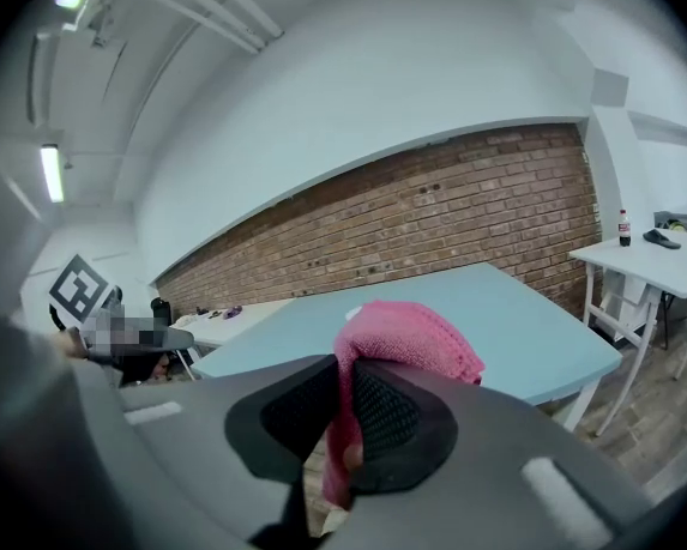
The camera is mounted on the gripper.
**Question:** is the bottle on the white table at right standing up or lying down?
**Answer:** The bottle is standing upright.

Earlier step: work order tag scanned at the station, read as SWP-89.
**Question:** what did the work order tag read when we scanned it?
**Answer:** The work order tag read SWP-89.

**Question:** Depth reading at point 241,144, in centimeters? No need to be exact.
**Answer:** 101

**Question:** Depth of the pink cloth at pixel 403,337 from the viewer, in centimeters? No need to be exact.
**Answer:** 10

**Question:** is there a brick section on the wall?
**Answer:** Yes, a band of brown brick runs along the wall.

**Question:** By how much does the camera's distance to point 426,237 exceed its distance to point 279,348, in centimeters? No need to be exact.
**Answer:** 30

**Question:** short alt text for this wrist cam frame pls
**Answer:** Gripper holding pink cloth near pale blue table

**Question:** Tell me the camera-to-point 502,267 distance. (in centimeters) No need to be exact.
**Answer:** 76

